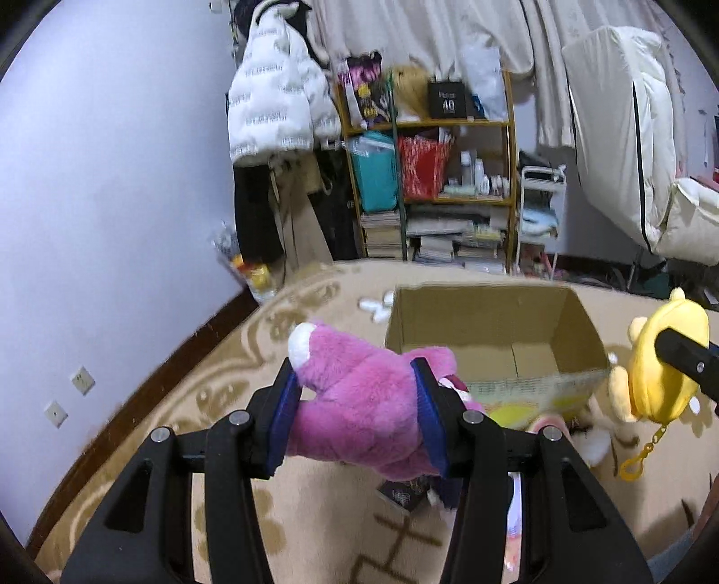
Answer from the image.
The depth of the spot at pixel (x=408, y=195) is 1092 mm.
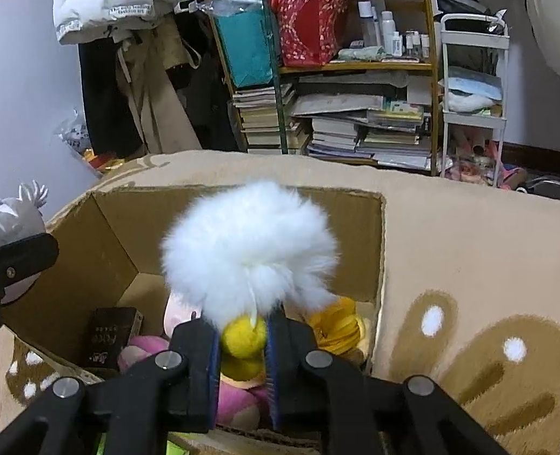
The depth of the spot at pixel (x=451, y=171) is 962 mm.
